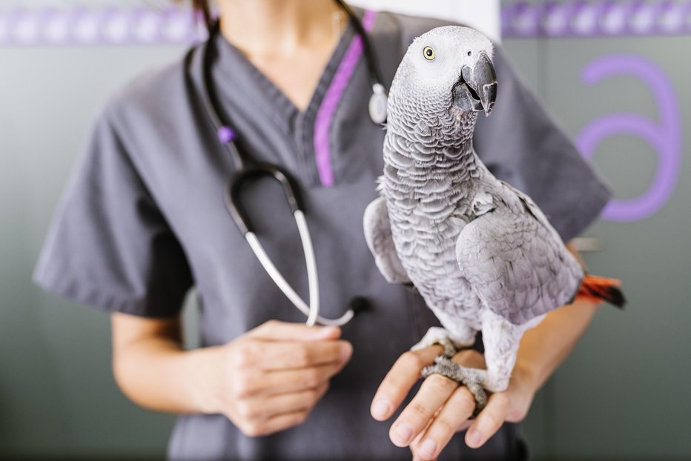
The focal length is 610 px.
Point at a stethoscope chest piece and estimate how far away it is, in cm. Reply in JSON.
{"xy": [378, 104], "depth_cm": 53.9}
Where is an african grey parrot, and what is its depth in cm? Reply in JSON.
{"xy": [461, 213], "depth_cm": 46.5}
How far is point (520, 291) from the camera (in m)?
0.48
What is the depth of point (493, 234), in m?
0.46
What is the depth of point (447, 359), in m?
0.52
